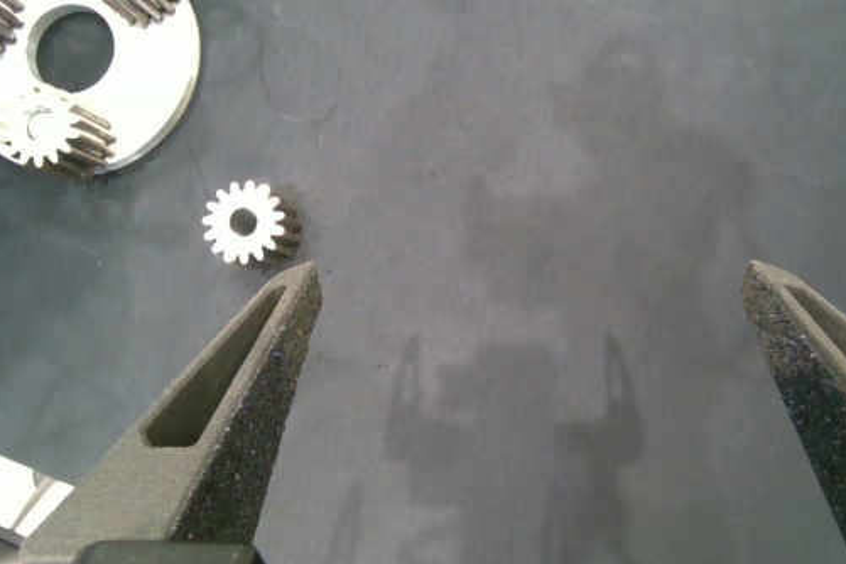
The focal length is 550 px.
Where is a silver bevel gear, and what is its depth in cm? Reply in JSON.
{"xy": [54, 135], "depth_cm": 28.4}
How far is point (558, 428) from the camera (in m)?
0.29
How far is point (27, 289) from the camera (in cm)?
30.4
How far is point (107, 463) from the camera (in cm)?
7.5
